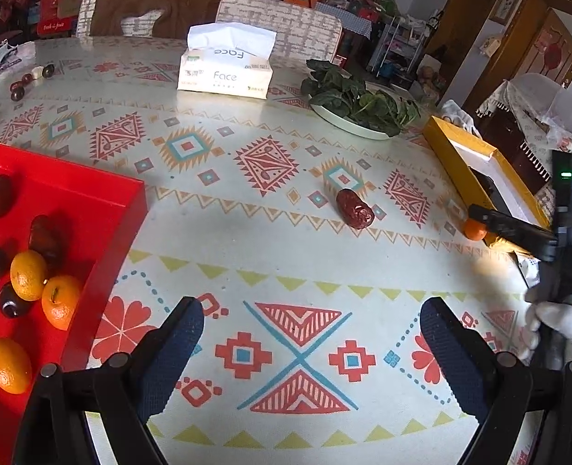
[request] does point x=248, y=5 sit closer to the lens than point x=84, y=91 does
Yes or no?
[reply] No.
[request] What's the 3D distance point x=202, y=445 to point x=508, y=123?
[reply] About 1.92 m.
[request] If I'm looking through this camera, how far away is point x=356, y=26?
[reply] About 2.18 m.
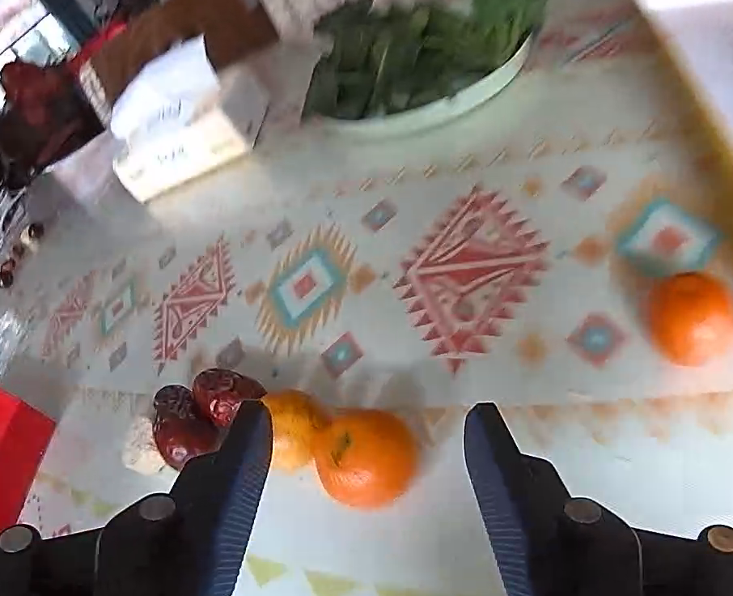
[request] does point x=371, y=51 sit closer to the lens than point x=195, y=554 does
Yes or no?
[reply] No.
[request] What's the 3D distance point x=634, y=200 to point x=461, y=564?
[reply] About 0.17 m.
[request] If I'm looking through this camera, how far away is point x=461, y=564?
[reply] About 0.15 m.
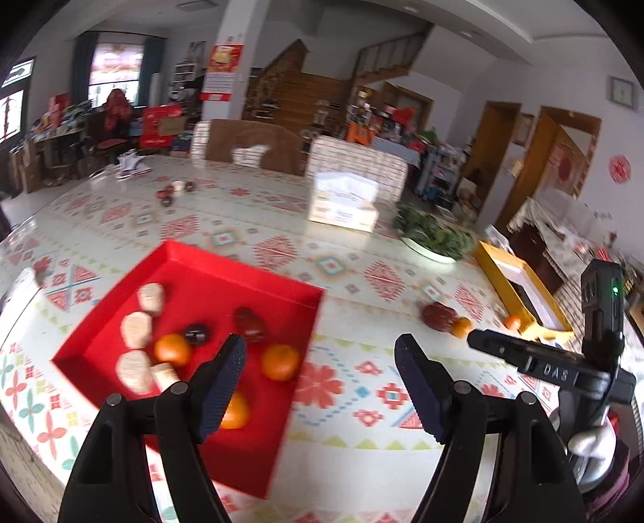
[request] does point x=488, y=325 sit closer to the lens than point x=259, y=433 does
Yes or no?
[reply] No.
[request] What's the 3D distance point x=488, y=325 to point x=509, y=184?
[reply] About 2.89 m.
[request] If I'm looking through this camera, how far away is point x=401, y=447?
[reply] About 0.19 m.
